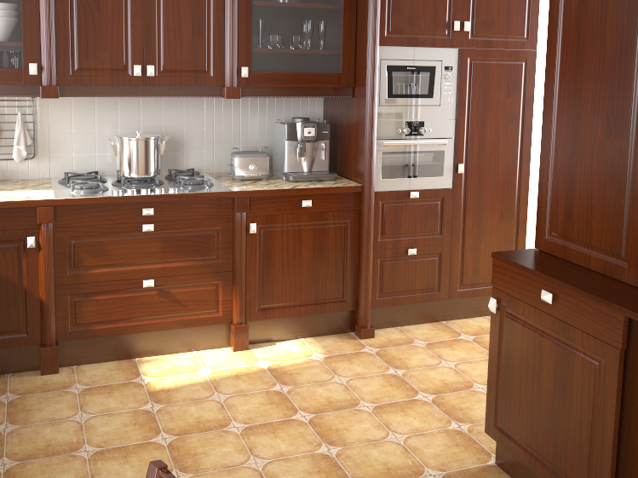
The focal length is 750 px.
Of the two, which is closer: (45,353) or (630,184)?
(630,184)

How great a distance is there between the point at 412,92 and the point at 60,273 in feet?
6.45

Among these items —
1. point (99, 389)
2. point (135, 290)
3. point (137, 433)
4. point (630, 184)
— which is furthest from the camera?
point (135, 290)

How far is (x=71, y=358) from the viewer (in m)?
3.61

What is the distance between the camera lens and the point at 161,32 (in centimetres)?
350

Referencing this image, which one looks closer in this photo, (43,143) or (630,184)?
(630,184)

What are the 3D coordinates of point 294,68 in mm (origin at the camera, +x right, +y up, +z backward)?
(-126, 868, -3777)

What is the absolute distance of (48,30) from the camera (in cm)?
330

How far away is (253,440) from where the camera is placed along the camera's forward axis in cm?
298

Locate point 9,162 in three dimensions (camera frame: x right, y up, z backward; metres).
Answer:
(-1.58, 0.39, -3.83)

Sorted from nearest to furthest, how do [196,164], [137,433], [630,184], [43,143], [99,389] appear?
1. [630,184]
2. [137,433]
3. [99,389]
4. [43,143]
5. [196,164]

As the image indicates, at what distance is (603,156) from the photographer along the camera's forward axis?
91.8 inches

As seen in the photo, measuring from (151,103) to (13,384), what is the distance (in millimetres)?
1553

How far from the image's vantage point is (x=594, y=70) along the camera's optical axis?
2328mm

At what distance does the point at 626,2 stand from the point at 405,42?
68.9 inches

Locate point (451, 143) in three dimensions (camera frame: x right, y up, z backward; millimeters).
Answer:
(720, 520, -4072)

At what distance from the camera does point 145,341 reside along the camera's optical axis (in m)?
3.72

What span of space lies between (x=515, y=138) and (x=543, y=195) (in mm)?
1669

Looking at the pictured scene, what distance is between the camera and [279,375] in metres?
3.57

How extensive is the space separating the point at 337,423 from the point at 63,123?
2.08 metres

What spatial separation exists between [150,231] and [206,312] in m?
0.51

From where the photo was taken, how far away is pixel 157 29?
3.49 meters

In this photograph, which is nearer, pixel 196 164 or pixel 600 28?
pixel 600 28
